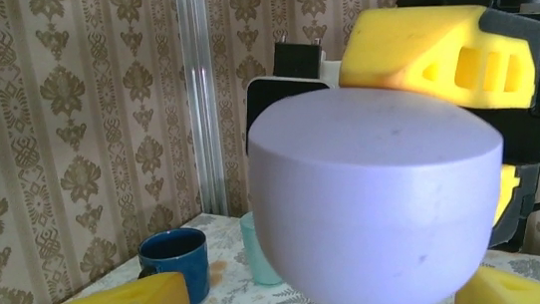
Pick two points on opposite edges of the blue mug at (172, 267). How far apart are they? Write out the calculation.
True size ≈ 8.4 cm
Opposite edges: (141, 267), (207, 267)
Apparent size = 207 − 141 = 66 px
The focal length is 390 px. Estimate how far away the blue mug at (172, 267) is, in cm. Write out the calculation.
Depth = focal length × true size ÷ apparent size = 390 × 8.4 ÷ 66 = 49.6 cm
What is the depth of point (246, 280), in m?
0.584
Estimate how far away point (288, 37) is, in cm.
73.7
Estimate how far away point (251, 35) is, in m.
0.763
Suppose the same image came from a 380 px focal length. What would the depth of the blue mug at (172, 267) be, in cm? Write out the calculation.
Depth = focal length × true size ÷ apparent size = 380 × 8.4 ÷ 66 = 48.4 cm
